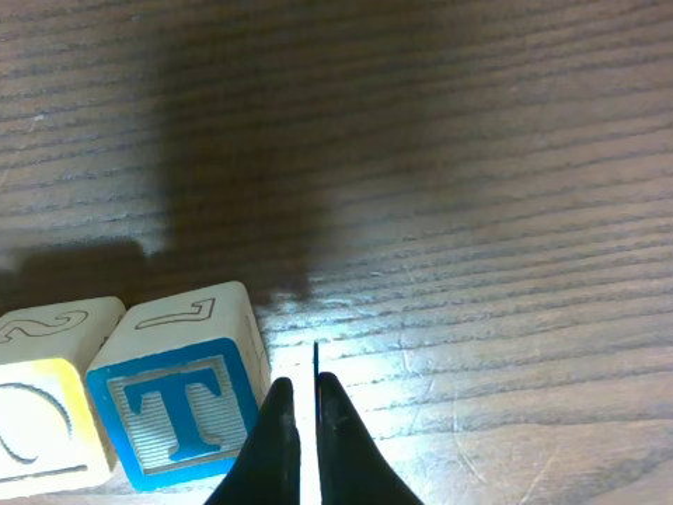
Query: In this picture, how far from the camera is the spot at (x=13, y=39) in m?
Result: Approx. 0.090 meters.
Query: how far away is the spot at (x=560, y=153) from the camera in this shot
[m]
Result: Approx. 0.114 meters.
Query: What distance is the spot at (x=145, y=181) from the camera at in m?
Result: Approx. 0.102 meters.
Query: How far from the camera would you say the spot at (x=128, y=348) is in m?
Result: Approx. 0.085 meters.
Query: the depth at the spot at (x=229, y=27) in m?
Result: Approx. 0.096 meters.
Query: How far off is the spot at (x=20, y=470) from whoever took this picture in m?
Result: Approx. 0.084 meters.
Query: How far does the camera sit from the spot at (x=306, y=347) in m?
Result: Approx. 0.119 meters.
